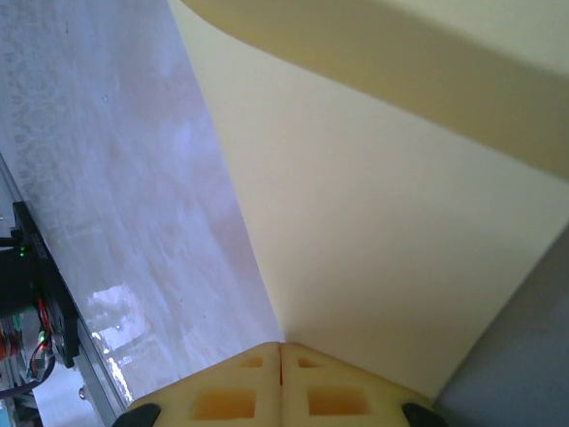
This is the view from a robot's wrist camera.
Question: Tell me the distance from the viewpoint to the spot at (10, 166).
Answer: It's about 44.4 cm away.

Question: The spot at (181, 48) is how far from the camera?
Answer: The camera is 11.0 cm from the spot at (181, 48).

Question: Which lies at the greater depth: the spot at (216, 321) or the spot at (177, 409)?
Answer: The farther one is the spot at (216, 321).

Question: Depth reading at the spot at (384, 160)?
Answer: It's 6.4 cm away.

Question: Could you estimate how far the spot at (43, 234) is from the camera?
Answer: 35.0 cm.

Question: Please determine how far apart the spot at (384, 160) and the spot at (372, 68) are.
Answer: ~1.5 cm

